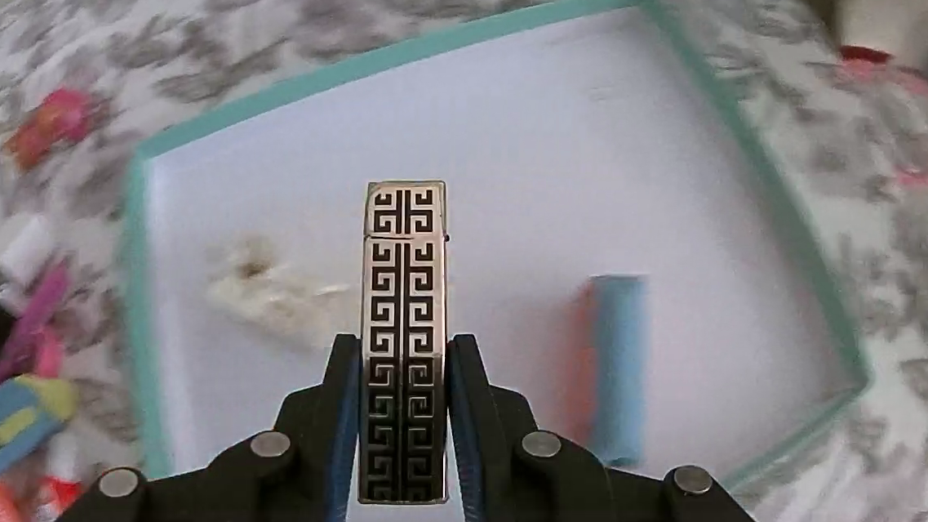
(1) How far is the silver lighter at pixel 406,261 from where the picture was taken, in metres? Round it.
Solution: From where the picture was taken, the silver lighter at pixel 406,261 is about 0.12 metres away.
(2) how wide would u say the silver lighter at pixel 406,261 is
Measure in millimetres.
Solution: Width-wise, the silver lighter at pixel 406,261 comes in at 19 millimetres.
